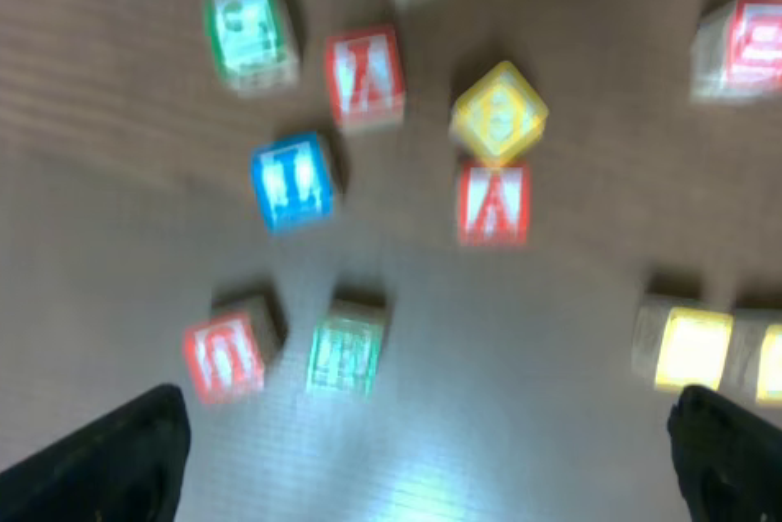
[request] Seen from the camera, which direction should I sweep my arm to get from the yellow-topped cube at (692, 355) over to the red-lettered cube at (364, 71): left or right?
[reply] left
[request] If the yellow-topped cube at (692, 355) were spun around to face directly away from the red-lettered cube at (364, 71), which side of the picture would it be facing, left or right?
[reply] right
